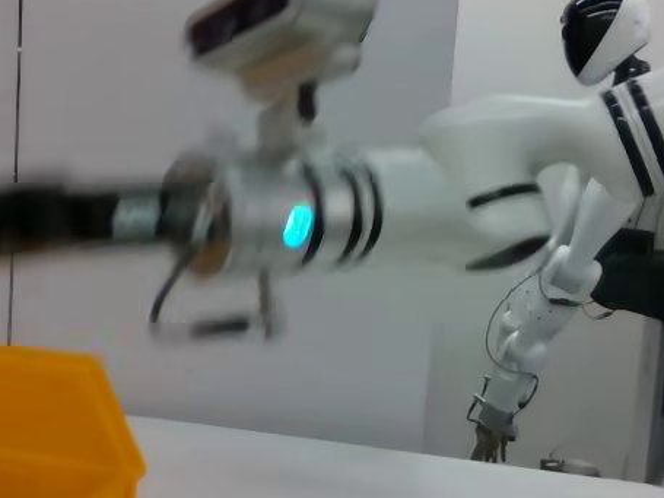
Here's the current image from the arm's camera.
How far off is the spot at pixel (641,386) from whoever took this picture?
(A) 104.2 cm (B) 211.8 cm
B
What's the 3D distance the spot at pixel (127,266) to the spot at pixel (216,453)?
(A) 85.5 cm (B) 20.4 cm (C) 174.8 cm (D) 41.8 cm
B
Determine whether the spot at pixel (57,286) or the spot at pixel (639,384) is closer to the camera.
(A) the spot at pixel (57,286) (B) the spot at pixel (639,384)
A
